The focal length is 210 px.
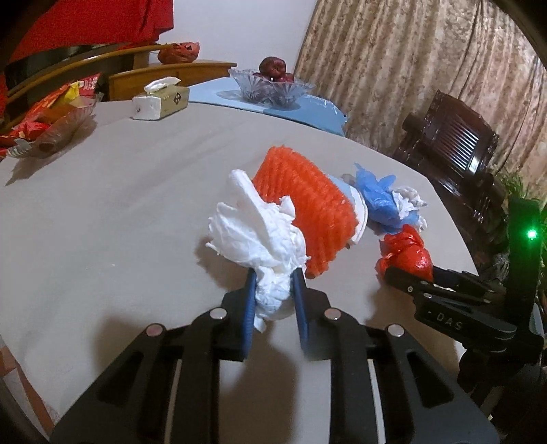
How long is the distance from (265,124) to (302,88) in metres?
0.214

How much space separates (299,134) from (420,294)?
38.4cm

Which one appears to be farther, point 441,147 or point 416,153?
point 441,147

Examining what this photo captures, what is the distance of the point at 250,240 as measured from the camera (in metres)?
0.119

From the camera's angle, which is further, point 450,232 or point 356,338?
point 450,232

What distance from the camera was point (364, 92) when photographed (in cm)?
170.8

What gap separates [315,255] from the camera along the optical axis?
0.161 metres

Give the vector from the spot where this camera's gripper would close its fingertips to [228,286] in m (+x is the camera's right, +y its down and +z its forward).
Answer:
(-0.036, 0.013, 0.023)

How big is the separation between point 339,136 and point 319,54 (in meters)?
2.157

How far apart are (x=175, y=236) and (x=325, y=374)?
6.56 inches

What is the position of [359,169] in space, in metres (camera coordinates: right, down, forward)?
(0.125, -0.081, 0.287)

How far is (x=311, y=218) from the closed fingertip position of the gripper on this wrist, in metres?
0.053

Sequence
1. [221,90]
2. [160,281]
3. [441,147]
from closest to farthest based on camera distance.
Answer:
[160,281] → [221,90] → [441,147]

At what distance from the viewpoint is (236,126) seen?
37.7 centimetres

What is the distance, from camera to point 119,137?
0.282 metres

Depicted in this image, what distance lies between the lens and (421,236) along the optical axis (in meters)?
0.260

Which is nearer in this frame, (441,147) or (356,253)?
(356,253)

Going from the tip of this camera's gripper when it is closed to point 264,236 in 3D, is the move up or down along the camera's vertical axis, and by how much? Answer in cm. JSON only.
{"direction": "up", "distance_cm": 2.8}

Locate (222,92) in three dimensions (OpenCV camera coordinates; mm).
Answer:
(-178, -448, 595)

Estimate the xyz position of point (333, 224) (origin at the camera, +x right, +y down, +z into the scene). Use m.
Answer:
(0.042, 0.000, 0.148)

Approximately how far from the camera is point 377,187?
23.8 cm

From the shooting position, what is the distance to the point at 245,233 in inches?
4.79

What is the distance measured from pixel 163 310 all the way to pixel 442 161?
1.962m

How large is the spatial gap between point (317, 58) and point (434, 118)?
1.437 m

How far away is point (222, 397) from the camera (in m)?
0.095

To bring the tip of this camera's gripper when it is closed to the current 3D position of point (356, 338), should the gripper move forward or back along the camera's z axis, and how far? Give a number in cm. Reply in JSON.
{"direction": "back", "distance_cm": 6.9}

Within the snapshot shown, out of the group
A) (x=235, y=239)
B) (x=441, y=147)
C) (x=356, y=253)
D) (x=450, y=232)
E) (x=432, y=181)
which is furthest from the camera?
(x=441, y=147)
